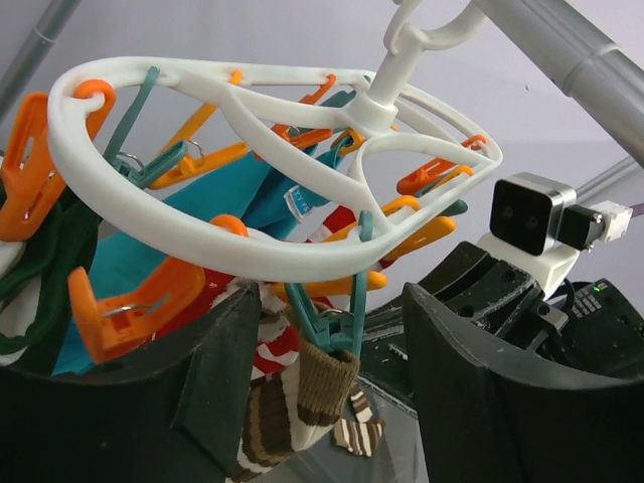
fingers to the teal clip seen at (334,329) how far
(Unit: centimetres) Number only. 2.4
